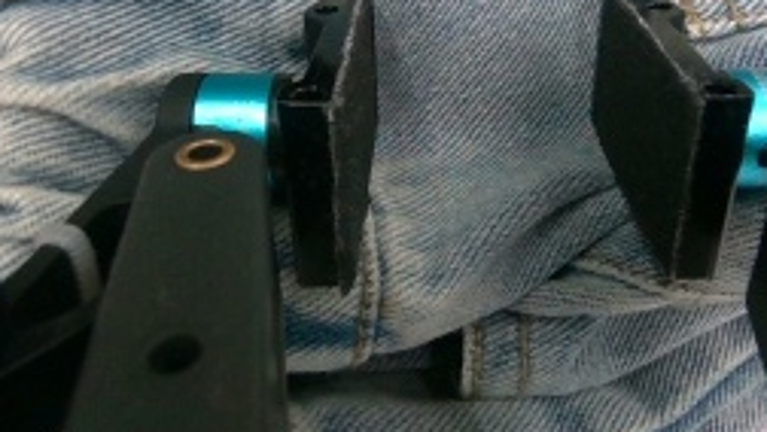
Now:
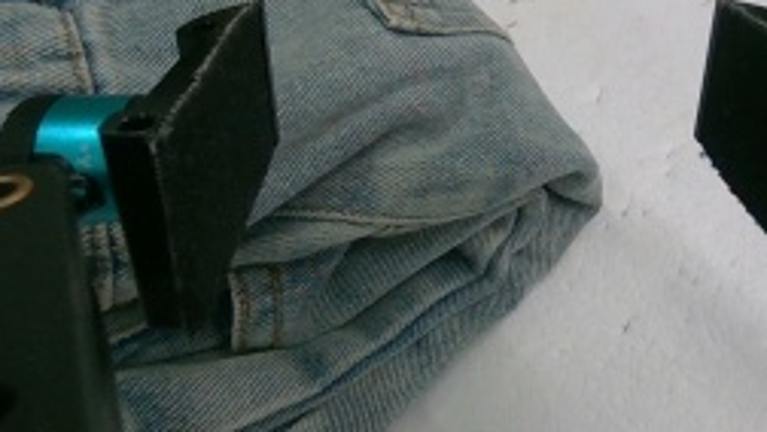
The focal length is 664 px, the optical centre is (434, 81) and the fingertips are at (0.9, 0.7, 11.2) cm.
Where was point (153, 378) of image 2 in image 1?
[373, 419]
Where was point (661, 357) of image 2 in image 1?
out of view
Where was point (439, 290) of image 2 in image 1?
[739, 352]
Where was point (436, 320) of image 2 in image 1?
[734, 396]
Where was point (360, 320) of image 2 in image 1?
[638, 380]
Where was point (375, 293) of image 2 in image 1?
[657, 349]
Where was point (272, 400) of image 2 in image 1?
out of view
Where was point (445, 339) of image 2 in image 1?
[740, 422]
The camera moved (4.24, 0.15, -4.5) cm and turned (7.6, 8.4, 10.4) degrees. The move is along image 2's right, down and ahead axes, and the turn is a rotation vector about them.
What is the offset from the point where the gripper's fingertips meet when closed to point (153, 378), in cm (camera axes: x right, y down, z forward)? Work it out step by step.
In image 1: (373, 419)
Lens distortion: small
Corrected for the turn = (373, 419) rotated by (-7.6, -8.4, -10.4) degrees = (342, 562)
Disparity in x = 342 - 153 = 189 px
Pixels from centre = 342 - 434 = -92 px
Depth = (focal length * move right - pixels from centre * move ahead) / disparity = (664 * 4.24 - (-92) * (-4.5)) / 189 = (2815.36 - 414) / 189 = 2401.36 / 189 = 12.7 cm
Right of the camera = (x - centre x) * depth / focal length = (153 - 434) * 12.7 / 664 = -5.4 cm
Down from the camera = (y - centre y) * depth / focal length = (378 - 81) * 12.7 / 664 = 5.7 cm
Offset = (right, down, depth) - fingertips = (-5.4, 5.7, 12.7) - (0.9, 0.7, 11.2) = (-6.3, 5.0, 1.5) cm
Between the fingers? no
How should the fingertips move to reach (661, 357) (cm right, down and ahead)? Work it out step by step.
In image 1: out of view, so can't triangulate
Depth by eye ≈ 16.2 cm
Right of the camera = (x - centre x) * depth / focal length = (661 - 434) * 16.2 / 664 = 5.5 cm
Down from the camera = (y - centre y) * depth / focal length = (357 - 81) * 16.2 / 664 = 6.7 cm
Offset = (right, down, depth) - fingertips = (5.5, 6.7, 16.2) - (0.9, 0.7, 11.2) = (4.6, 6.0, 5.0) cm
Between the fingers? no
